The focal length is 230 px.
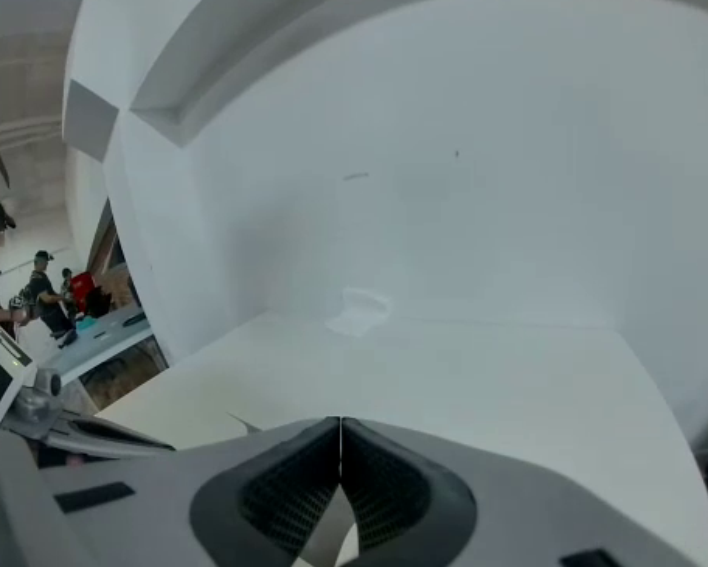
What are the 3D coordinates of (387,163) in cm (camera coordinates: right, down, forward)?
(5.6, -20.1, 37.2)

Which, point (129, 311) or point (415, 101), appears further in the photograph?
point (129, 311)

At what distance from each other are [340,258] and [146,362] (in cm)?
253.7

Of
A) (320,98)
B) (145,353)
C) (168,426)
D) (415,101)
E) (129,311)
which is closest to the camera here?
(168,426)

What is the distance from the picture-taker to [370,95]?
341 mm

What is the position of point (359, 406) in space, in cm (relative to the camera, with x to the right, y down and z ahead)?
(0.7, 15.1, 26.7)

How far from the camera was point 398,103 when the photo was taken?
1.076 feet

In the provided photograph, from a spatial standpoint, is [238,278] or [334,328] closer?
[334,328]

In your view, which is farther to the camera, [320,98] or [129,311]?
[129,311]

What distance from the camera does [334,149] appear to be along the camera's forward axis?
40.4 cm

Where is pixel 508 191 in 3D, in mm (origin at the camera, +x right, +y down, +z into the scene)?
(226, -137, 302)

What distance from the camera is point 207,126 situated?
53.1 cm

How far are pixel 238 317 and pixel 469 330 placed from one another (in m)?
0.706

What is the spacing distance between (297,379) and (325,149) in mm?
408

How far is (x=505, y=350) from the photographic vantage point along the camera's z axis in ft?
0.997

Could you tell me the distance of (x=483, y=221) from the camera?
1.090 ft

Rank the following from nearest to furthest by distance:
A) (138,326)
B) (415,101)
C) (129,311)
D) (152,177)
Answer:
(415,101)
(152,177)
(138,326)
(129,311)

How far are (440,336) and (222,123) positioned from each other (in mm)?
712

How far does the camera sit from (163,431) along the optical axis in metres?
0.247

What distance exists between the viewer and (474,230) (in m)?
0.344

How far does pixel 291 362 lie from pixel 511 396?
332mm

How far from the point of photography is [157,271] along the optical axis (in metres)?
0.572

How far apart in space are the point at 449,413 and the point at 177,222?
2.752ft
